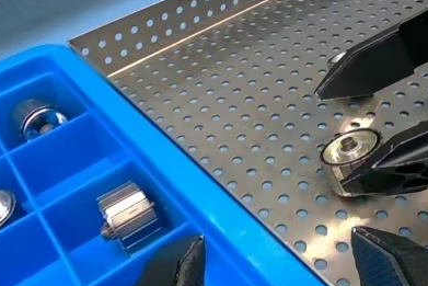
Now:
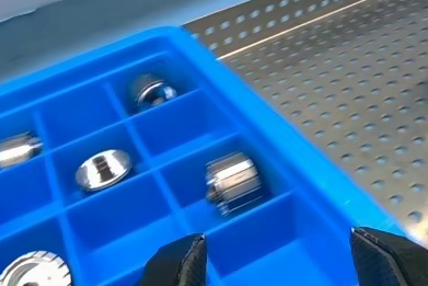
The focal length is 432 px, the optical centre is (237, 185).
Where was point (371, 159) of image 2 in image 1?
[276, 171]
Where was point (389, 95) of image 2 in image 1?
[291, 102]
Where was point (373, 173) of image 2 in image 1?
[278, 187]
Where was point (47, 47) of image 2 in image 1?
out of view
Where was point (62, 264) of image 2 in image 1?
out of view
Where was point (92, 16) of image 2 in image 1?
out of view
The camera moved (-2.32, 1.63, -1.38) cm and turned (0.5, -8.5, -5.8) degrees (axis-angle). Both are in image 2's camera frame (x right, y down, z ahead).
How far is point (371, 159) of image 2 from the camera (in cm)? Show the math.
Match in image 1: (276, 171)
Lens distortion: small
With the camera's turn undone = (276, 171) rotated by (-0.5, 8.5, 5.8) degrees = (343, 182)
Disparity in x = 343 - 371 = -28 px
Pixels from centre = 343 - 237 = 106 px
Depth = (focal length * move right - pixels from centre * move ahead) / disparity = (432 * (-2.32) - 106 * (-1.38)) / (-28) = (-1002.24 - (-146.28)) / (-28) = -855.96 / (-28) = 30.6 cm
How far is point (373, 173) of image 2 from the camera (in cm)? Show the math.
Match in image 1: (278, 187)
Lens distortion: small
With the camera's turn undone = (278, 187) rotated by (-0.5, 8.5, 5.8) degrees = (343, 198)
Disparity in x = 343 - 373 = -30 px
Pixels from centre = 343 - 237 = 106 px
Depth = (focal length * move right - pixels from centre * move ahead) / disparity = (432 * (-2.32) - 106 * (-1.38)) / (-30) = (-1002.24 - (-146.28)) / (-30) = -855.96 / (-30) = 28.5 cm
